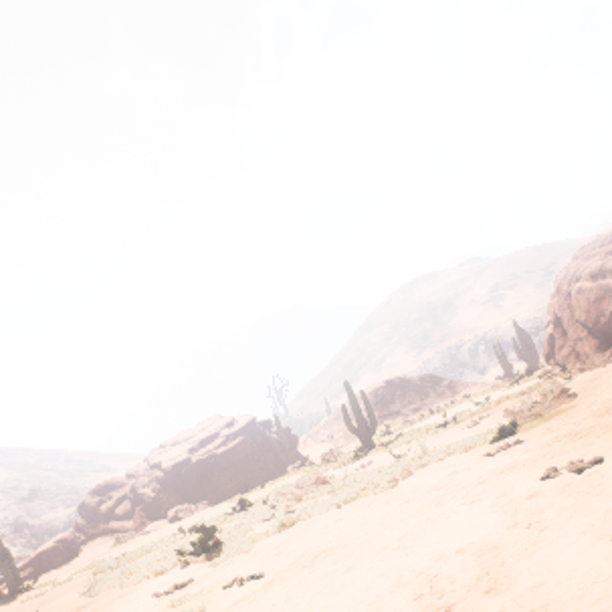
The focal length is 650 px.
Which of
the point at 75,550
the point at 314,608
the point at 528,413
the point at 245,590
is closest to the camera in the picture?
the point at 314,608

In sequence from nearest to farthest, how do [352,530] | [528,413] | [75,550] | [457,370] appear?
[352,530] → [528,413] → [75,550] → [457,370]

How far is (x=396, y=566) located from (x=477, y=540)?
78 centimetres

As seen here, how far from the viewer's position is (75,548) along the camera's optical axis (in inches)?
1262

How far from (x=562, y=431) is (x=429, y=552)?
16.5 feet

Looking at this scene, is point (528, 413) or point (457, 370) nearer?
point (528, 413)

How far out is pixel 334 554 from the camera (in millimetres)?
7489

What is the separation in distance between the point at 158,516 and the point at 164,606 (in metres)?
26.5

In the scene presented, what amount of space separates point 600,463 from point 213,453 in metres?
30.5

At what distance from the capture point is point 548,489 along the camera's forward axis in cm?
646

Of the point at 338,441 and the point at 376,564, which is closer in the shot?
the point at 376,564

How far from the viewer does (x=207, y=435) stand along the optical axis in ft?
124

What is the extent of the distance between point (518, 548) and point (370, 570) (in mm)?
1656

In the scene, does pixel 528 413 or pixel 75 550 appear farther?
pixel 75 550

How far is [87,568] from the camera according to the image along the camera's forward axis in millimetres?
21897

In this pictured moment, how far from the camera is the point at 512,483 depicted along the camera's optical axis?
745 cm

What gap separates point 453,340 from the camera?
77.0 metres

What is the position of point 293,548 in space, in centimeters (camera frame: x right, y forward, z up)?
(-18, 902, -359)

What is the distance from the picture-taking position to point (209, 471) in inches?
1378

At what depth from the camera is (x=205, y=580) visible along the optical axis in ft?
30.6

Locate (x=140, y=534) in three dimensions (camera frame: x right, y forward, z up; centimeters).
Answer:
(-835, 3076, -1162)

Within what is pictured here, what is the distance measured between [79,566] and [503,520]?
24.5 m

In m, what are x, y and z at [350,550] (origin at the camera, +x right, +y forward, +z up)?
(0.51, 7.23, -2.89)
